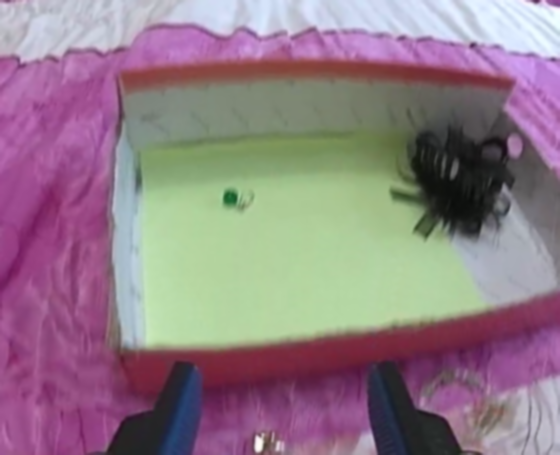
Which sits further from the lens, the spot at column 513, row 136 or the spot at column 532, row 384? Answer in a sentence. Given the spot at column 532, row 384 and the spot at column 513, row 136, the farther one from the lens is the spot at column 513, row 136.
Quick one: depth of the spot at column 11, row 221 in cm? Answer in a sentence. The depth of the spot at column 11, row 221 is 25.7 cm.
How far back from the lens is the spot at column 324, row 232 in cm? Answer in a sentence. The depth of the spot at column 324, row 232 is 29.2 cm.
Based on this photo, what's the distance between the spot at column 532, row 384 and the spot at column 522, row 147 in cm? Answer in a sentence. The distance separating the spot at column 532, row 384 and the spot at column 522, row 147 is roughly 17.4 cm.
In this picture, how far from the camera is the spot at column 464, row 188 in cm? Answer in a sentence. In this image, the depth of the spot at column 464, row 188 is roughly 29.7 cm.
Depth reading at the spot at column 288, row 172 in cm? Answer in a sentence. In camera coordinates, the spot at column 288, row 172 has a depth of 32.2 cm.
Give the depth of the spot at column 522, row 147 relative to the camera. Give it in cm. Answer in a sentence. The spot at column 522, row 147 appears at a camera distance of 31.2 cm.
